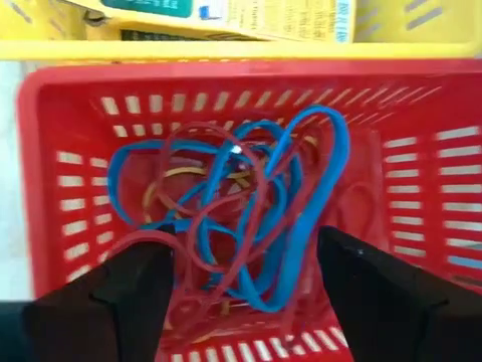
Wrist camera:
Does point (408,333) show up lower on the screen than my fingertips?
yes
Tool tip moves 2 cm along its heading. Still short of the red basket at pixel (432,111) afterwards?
yes
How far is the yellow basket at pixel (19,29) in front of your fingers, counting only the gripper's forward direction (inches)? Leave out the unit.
0.2
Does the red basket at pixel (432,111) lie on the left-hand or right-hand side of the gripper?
right
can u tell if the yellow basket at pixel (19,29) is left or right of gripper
left
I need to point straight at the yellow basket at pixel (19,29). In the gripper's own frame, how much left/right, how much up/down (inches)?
2.6 to the left and 2.5 up
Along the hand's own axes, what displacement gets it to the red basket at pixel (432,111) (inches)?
2.9 to the right, 1.5 up and 1.3 forward
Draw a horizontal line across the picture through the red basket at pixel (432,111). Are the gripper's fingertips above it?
no
